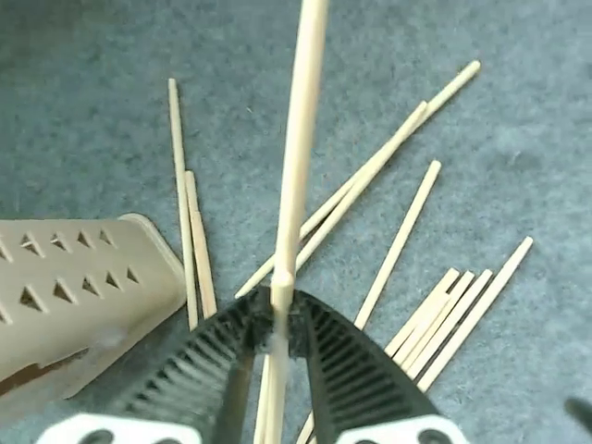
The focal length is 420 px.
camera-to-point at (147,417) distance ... 8 centimeters.
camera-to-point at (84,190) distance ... 29 centimeters.
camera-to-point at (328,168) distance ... 25 centimeters.
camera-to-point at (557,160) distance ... 22 centimeters.
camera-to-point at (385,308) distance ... 24 centimeters.
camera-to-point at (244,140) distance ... 26 centimeters.
